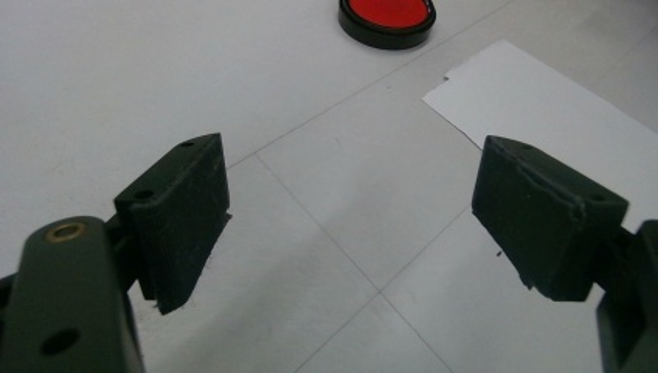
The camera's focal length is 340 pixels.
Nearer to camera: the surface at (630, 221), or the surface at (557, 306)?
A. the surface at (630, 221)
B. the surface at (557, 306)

B

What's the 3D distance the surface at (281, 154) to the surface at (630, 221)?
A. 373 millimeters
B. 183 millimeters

B

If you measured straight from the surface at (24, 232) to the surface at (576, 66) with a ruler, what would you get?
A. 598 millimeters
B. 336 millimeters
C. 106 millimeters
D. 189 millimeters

B

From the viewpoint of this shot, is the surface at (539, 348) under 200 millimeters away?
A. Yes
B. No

A

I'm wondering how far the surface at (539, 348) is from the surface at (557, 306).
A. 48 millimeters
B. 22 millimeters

B

